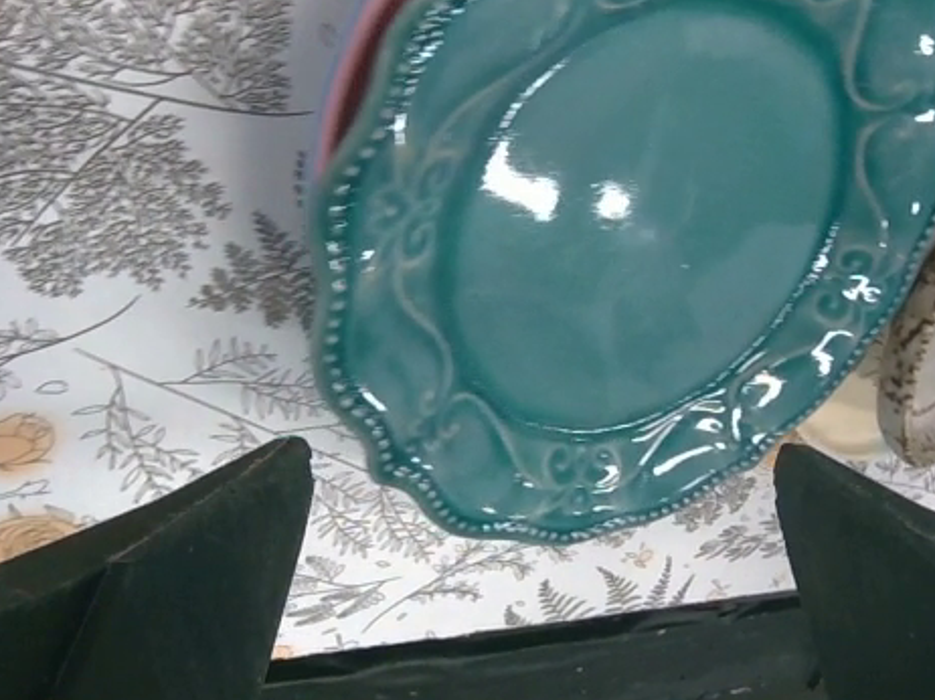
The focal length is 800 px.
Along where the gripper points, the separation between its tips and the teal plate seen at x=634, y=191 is nine centimetres.
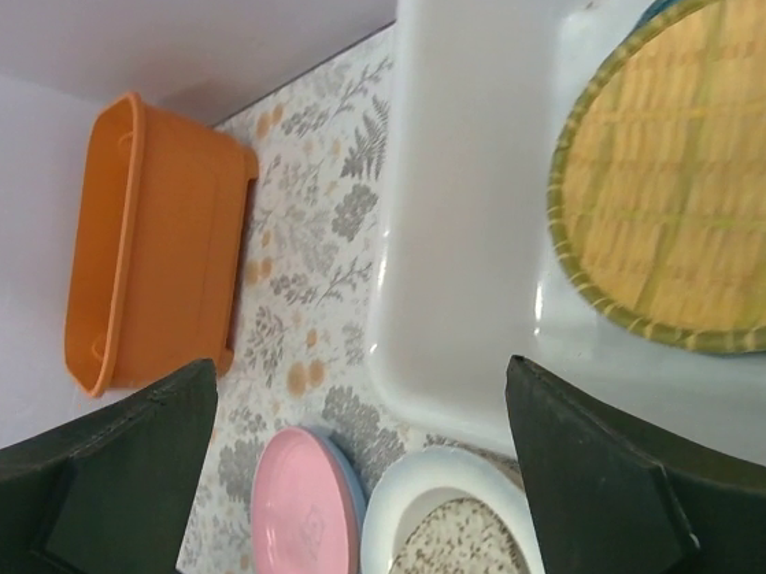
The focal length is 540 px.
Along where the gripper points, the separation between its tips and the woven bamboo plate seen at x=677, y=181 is fourteen centimetres.
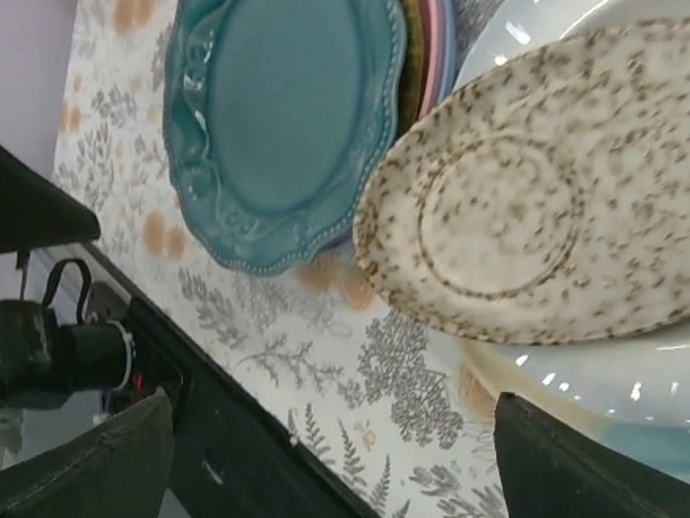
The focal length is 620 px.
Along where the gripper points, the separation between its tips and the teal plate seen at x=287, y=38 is twenty-six centimetres.
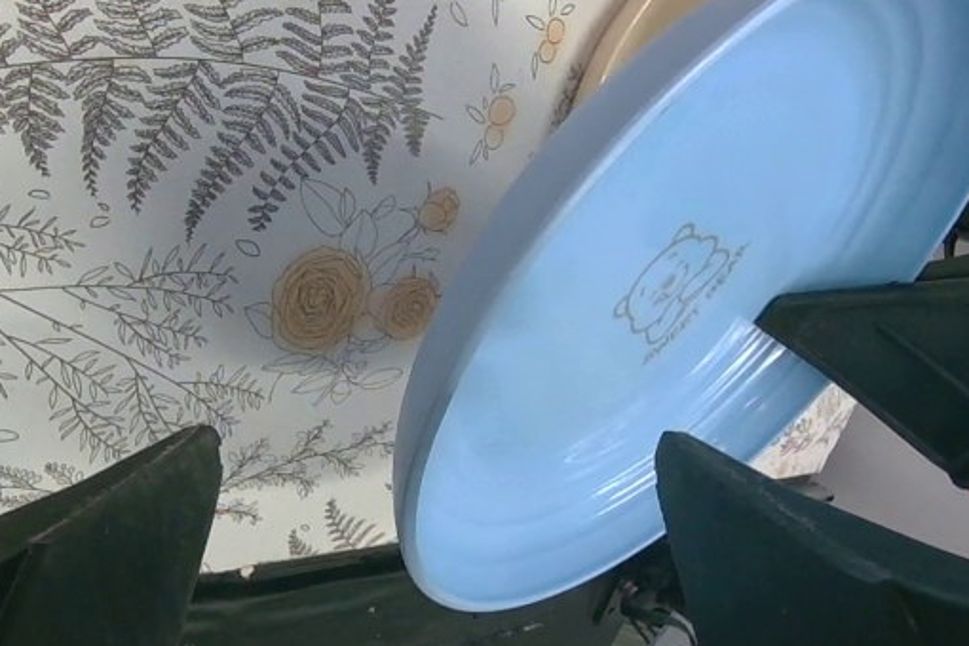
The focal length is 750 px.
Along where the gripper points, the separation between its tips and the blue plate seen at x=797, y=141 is eight centimetres.
